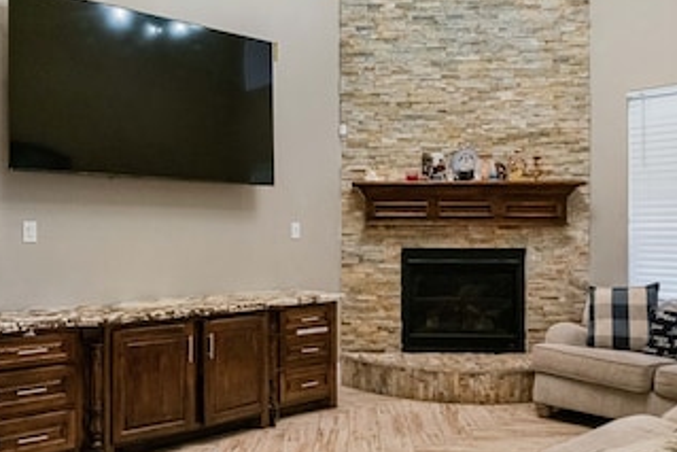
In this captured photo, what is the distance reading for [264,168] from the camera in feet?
16.0

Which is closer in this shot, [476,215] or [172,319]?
[172,319]

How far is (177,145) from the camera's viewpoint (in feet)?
14.3

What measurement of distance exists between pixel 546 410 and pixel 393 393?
3.61ft

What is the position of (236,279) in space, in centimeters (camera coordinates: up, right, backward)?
(-38, -74, -491)

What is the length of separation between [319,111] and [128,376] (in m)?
2.72

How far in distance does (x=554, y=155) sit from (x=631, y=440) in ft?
11.6

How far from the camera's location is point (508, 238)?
18.7 ft

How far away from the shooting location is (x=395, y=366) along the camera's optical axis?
17.1 ft

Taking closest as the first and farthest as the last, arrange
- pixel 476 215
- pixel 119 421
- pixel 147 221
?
pixel 119 421, pixel 147 221, pixel 476 215

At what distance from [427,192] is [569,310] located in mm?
1504

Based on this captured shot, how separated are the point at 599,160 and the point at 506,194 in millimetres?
807

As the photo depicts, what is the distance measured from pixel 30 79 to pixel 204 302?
1635mm

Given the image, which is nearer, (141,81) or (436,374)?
(141,81)

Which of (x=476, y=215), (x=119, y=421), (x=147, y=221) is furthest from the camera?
(x=476, y=215)

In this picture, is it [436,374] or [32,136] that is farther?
[436,374]

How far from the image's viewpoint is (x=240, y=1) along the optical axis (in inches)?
194

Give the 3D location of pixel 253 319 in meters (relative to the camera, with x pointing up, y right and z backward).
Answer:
(-0.58, -0.54, -4.26)

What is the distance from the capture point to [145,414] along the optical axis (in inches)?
146

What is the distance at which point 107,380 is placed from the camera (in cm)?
355

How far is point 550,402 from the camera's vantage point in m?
4.64

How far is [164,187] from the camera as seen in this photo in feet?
14.6

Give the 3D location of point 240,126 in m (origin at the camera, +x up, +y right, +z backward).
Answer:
(0.69, -0.69, -4.72)
